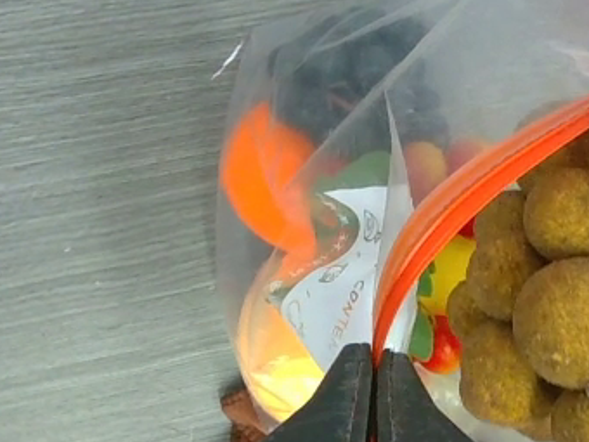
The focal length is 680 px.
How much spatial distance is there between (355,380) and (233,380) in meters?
0.265

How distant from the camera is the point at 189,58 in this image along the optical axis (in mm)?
365

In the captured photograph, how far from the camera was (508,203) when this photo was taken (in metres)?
0.159

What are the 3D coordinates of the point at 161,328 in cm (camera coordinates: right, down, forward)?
(-7.0, 5.8, 37.1)

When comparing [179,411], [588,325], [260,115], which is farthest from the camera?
[179,411]

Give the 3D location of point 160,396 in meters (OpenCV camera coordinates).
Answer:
(-0.072, 0.095, 0.372)

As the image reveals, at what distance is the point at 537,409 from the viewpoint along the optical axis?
0.477 feet

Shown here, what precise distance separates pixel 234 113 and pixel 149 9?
66 millimetres

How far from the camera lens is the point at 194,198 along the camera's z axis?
14.50 inches

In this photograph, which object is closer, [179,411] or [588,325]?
[588,325]

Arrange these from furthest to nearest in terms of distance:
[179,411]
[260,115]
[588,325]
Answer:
[179,411], [260,115], [588,325]

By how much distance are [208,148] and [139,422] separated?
0.497 ft

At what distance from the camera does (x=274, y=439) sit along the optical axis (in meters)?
0.093

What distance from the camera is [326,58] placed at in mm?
356

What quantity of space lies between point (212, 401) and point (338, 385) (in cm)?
27.2

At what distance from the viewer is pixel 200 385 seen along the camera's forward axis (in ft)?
1.226

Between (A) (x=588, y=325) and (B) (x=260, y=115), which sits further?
(B) (x=260, y=115)

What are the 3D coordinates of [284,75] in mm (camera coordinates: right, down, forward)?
(-4, -72, 352)

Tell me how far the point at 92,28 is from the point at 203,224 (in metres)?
0.110

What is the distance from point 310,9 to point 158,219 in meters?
0.135

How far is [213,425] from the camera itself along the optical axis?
0.375 m

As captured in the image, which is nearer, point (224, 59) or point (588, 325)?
point (588, 325)

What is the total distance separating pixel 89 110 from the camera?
0.363 m
